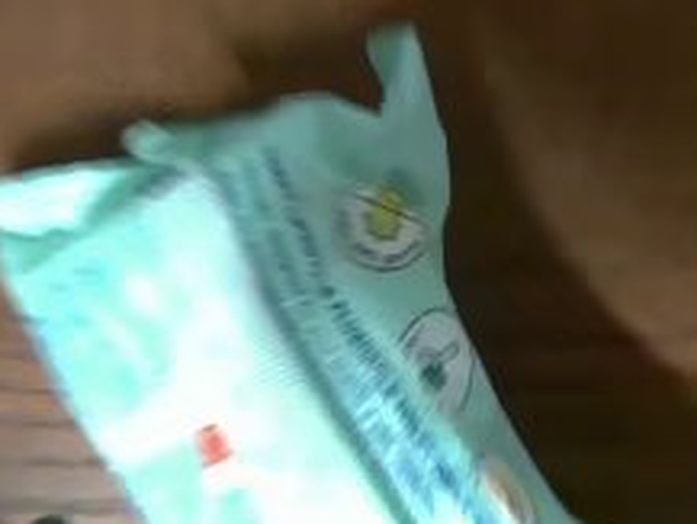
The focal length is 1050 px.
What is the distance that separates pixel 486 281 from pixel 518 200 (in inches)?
0.52

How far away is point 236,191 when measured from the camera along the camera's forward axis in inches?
5.13

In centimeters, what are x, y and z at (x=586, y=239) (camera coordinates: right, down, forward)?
(3.7, -0.3, 15.7)

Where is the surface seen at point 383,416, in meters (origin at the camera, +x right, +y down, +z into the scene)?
(0.005, 0.019, 0.130)

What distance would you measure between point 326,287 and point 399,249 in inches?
0.48

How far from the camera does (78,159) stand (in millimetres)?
166

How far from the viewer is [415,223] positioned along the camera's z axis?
5.53 inches

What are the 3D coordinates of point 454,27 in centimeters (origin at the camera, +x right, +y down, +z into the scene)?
(1.6, -3.6, 15.6)

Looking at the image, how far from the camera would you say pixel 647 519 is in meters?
0.160

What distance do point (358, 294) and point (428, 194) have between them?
0.023 metres

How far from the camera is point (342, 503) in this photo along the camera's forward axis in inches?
5.12

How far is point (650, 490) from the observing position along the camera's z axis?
6.27 inches

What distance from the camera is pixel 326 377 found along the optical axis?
0.423 feet

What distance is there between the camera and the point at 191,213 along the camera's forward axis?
0.130 metres

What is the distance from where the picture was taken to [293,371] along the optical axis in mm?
129
